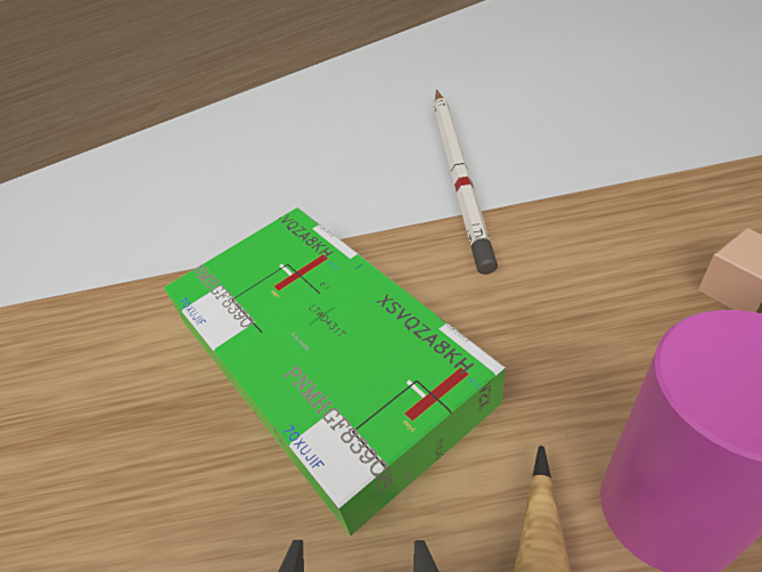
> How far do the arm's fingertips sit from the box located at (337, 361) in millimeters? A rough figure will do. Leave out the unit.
68
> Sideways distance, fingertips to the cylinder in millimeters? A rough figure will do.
right: 63
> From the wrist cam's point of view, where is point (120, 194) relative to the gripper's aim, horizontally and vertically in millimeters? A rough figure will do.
left: 130 / up: 71
